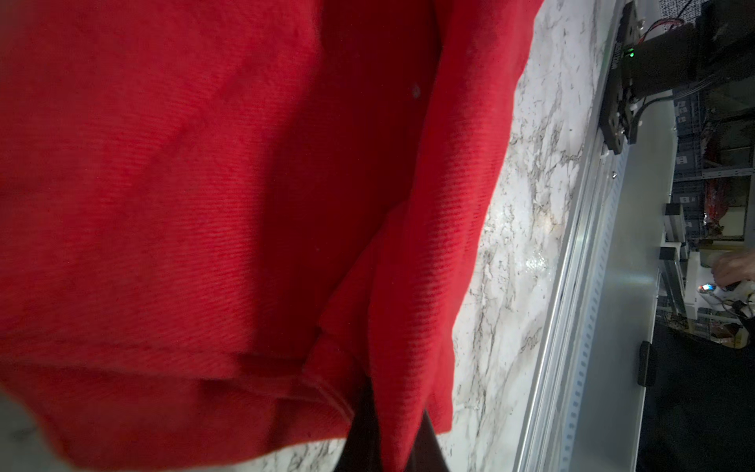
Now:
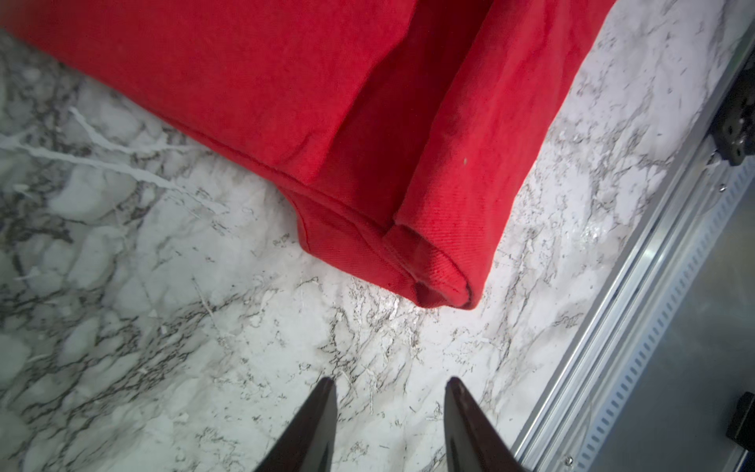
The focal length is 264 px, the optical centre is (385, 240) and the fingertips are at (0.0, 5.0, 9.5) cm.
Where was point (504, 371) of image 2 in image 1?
[484, 432]
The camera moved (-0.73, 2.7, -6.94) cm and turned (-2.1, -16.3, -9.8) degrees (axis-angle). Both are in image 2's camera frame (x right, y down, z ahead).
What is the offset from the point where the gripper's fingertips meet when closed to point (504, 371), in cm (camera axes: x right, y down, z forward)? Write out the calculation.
Match in image 1: (484, 432)
Lens distortion: small
Without the rotation = (484, 432) rotated by (2.1, 16.3, 9.8) degrees = (537, 466)
Shift in y = 466 - 371 = 95 px
Pixels from centre = 466 - 240 = 226 px
Depth = (focal length * move down - pixels from centre * move ahead) / shift = (264 * 2.7 - 226 * (-6.94)) / 95 = (712.8 - (-1568.44)) / 95 = 2281.24 / 95 = 24.0 cm
Right of the camera ≈ 10.8 cm
Down from the camera ≈ 11.2 cm
Offset = (right, down, depth) - fingertips = (10.8, 11.2, 24.0) - (0.0, 5.0, 9.5) = (10.8, 6.2, 14.5) cm
Is that point where the fingertips would close? no
